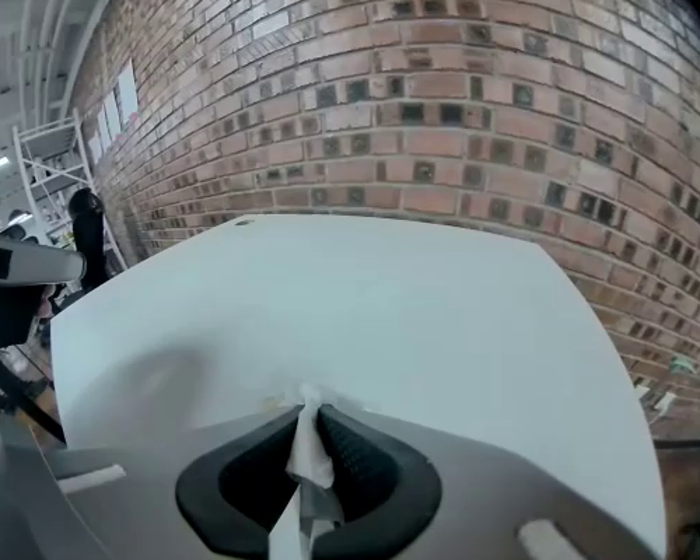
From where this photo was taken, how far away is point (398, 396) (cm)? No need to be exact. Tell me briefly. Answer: Point (398, 396) has a depth from the camera of 12 centimetres.
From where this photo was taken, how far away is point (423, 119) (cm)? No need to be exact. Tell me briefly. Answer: Point (423, 119) has a depth from the camera of 38 centimetres.
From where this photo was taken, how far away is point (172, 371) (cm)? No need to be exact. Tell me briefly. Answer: Point (172, 371) has a depth from the camera of 12 centimetres.
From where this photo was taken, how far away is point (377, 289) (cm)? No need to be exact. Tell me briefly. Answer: Point (377, 289) has a depth from the camera of 23 centimetres.
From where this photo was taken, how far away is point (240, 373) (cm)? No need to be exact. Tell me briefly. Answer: Point (240, 373) has a depth from the camera of 13 centimetres.
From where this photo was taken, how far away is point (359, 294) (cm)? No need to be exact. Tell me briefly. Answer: Point (359, 294) has a depth from the camera of 22 centimetres.
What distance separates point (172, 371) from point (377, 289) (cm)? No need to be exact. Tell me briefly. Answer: The distance separating point (172, 371) and point (377, 289) is roughly 21 centimetres.
